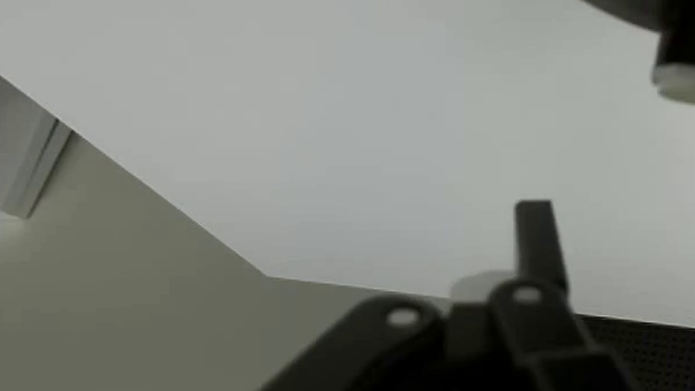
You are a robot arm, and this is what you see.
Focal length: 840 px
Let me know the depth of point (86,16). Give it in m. around 0.52 meters
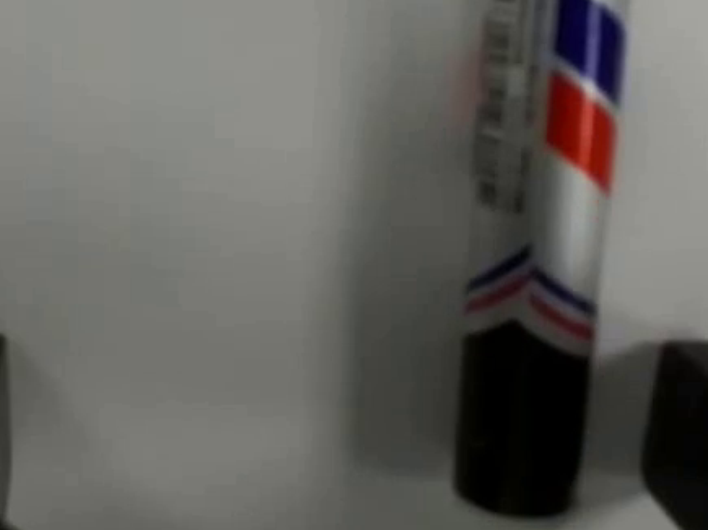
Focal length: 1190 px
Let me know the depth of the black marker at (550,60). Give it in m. around 0.14 meters
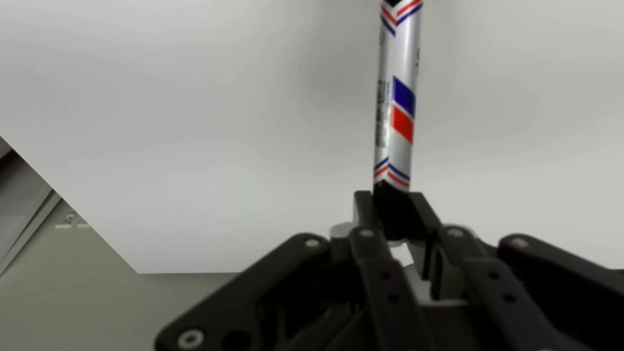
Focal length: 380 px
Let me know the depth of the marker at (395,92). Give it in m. around 0.14 meters
